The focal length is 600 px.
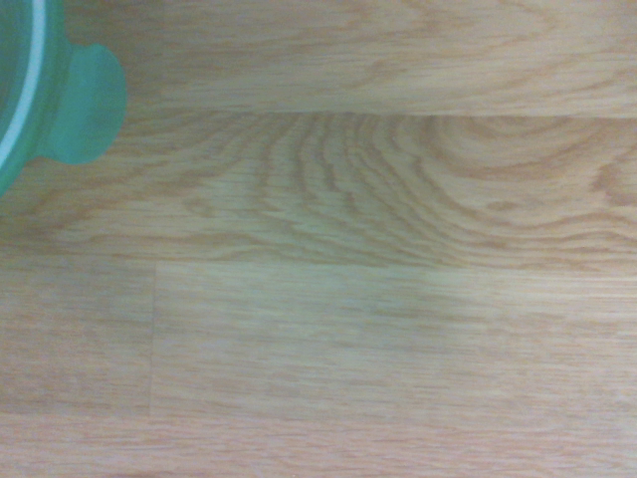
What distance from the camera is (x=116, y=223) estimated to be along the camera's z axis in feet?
0.705

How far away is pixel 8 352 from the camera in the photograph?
0.711ft

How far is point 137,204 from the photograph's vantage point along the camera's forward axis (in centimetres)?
21.5

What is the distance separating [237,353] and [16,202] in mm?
95

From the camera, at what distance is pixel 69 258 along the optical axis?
0.216 meters

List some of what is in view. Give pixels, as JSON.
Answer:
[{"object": "lid", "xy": [85, 105]}]

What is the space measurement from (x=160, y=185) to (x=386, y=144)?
81mm

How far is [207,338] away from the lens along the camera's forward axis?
0.701 feet

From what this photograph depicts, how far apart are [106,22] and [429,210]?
0.432 ft

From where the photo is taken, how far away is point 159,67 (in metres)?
0.214

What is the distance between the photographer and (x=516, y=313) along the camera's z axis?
20.8cm

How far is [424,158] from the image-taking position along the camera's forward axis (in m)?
0.211

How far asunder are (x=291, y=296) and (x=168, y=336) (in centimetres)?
4.6

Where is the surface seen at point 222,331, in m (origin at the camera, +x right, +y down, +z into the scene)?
(-0.034, 0.035, 0.214)

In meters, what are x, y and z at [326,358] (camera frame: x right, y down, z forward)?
(0.002, 0.044, 0.212)
